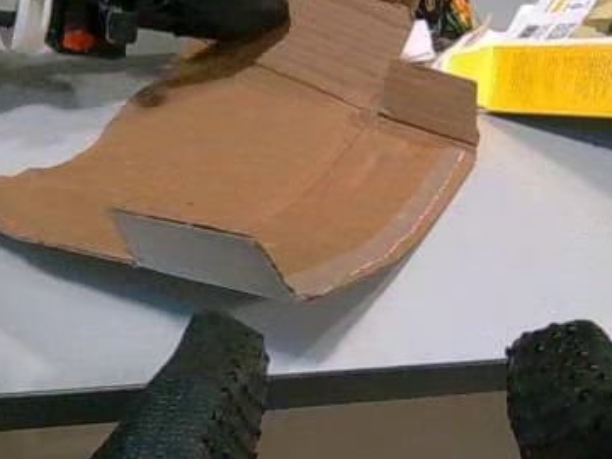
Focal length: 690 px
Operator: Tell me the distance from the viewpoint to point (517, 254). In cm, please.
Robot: around 26.2 centimeters
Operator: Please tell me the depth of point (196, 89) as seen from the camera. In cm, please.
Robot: around 32.9 centimeters
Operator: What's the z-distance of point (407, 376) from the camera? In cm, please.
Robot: around 21.8 centimeters
